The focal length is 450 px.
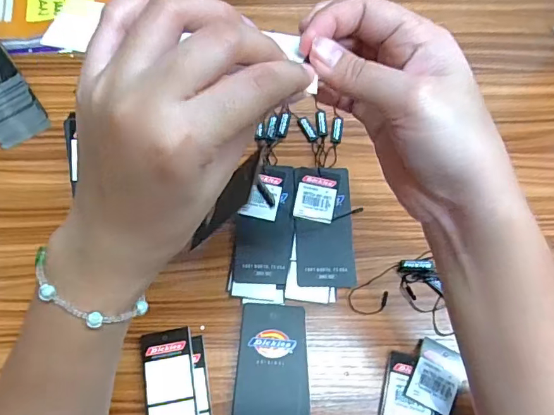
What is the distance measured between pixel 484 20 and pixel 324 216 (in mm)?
300

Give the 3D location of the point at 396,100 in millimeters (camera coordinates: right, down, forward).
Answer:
(51, -45, 195)

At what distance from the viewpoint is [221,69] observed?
168 mm

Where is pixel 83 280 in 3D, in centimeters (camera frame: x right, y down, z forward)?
(-8.6, 3.3, 20.0)

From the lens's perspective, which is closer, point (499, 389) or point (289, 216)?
point (499, 389)

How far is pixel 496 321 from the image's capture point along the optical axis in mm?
233

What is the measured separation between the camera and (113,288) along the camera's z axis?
0.202 metres

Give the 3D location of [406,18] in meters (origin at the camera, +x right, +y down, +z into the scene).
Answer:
(0.058, -0.086, 0.210)

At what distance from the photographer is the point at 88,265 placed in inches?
7.80

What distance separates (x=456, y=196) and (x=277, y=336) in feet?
0.668

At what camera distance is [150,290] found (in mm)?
378

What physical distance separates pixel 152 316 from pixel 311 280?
13.5 cm

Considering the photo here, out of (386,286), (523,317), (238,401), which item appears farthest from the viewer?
(386,286)

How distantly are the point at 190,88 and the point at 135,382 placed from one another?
0.268 m

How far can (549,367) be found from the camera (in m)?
0.231

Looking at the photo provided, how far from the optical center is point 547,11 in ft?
1.671

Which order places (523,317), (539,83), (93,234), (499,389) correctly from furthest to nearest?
(539,83), (499,389), (523,317), (93,234)

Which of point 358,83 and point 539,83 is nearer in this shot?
point 358,83

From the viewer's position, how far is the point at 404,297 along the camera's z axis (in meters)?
0.385

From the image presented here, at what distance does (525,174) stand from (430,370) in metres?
0.216

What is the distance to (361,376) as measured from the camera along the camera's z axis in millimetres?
358

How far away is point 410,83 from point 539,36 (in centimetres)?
40.2

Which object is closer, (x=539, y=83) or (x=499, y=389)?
(x=499, y=389)
